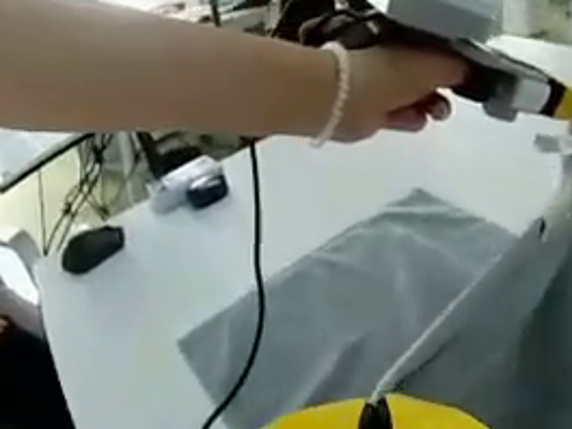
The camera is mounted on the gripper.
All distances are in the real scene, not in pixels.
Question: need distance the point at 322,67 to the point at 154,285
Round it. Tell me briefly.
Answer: Close to 37 cm.

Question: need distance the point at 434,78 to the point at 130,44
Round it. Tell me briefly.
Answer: Close to 17 cm.

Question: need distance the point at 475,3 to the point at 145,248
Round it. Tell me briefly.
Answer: Close to 49 cm.

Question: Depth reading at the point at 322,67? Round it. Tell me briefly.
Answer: 22 cm from the camera.

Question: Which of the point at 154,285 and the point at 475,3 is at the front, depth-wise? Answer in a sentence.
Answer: It looks like the point at 475,3 is nearer.

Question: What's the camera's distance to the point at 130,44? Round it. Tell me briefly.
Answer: 19 cm.

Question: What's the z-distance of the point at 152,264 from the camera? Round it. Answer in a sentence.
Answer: I'd say 55 cm.

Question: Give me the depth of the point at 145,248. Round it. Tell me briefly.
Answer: Maybe 58 cm.

